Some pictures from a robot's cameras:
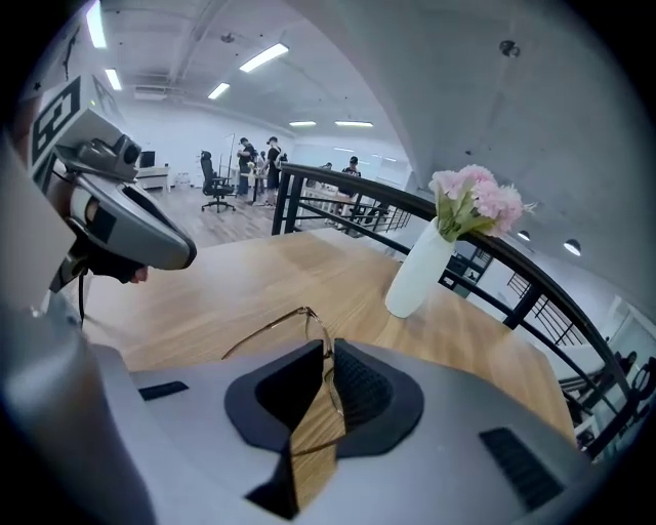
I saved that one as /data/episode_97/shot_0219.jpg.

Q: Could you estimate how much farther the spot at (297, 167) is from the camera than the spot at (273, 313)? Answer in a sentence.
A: The difference in camera distance, the spot at (297, 167) minus the spot at (273, 313), is 63.4cm.
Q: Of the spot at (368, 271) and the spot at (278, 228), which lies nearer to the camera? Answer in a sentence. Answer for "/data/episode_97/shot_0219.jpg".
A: Looking at the spot at (368, 271) and the spot at (278, 228), what sits nearer the lens is the spot at (368, 271).
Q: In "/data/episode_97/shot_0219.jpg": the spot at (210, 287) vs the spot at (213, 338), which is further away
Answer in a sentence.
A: From the camera's viewpoint, the farther of the spot at (210, 287) and the spot at (213, 338) is the spot at (210, 287).
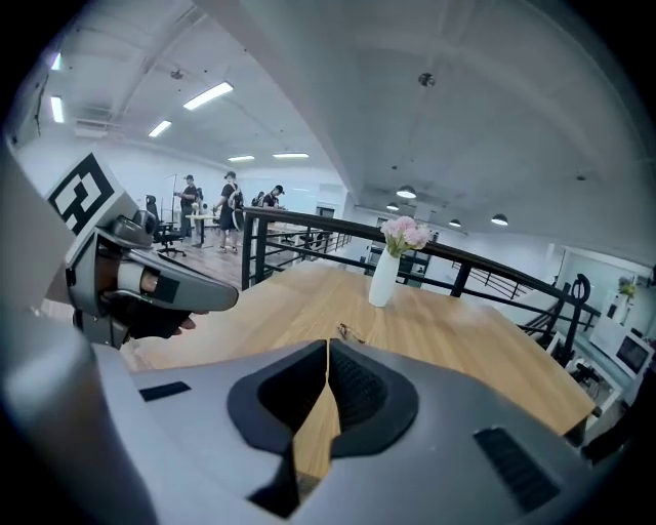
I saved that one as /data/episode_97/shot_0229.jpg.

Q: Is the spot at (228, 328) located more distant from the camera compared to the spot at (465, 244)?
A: no
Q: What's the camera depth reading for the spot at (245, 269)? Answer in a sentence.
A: Relative to the camera, the spot at (245, 269) sits at a depth of 121.2cm.
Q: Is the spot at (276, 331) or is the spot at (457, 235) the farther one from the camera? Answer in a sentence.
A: Ranking the spot at (276, 331) and the spot at (457, 235) by depth, the farther comes out as the spot at (457, 235).
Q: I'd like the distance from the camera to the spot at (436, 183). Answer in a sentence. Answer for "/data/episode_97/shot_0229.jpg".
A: The z-distance from the camera to the spot at (436, 183) is 401.3cm.
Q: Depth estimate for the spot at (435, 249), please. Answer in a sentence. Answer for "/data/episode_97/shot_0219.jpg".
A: The camera sees the spot at (435, 249) at a depth of 22.5cm.
